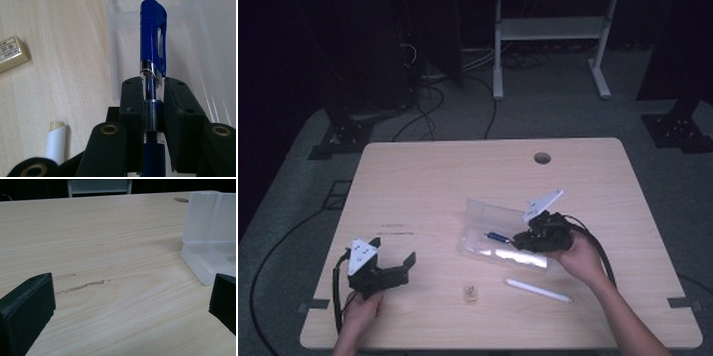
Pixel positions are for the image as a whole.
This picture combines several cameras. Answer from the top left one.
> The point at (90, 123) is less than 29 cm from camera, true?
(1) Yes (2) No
(1) Yes
